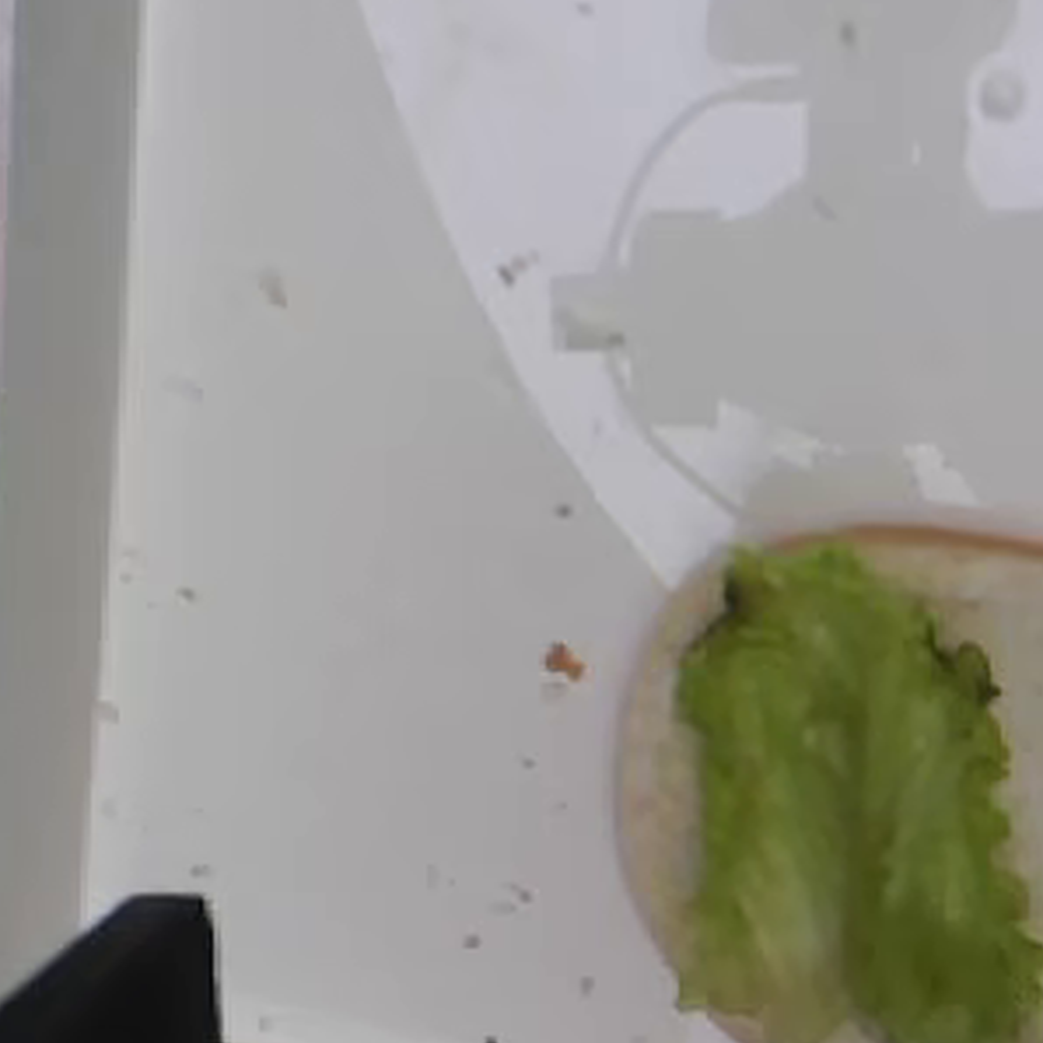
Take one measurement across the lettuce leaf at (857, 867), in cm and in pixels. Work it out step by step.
Actual span: about 4.4 cm
Opposite edges: (702, 880), (1002, 855)
Apparent span = sqrt((1002 - 702)^2 + (880 - 855)^2) = 301 px
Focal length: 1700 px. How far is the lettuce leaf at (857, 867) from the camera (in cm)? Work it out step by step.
Depth = focal length * actual span / apparent span = 1700 * 4.4 / 301 = 24.9 cm
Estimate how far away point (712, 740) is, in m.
0.245
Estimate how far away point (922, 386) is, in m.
0.240
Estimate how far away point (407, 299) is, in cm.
24.6
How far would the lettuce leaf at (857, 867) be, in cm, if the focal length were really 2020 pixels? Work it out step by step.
Depth = focal length * actual span / apparent span = 2020 * 4.4 / 301 = 29.5 cm
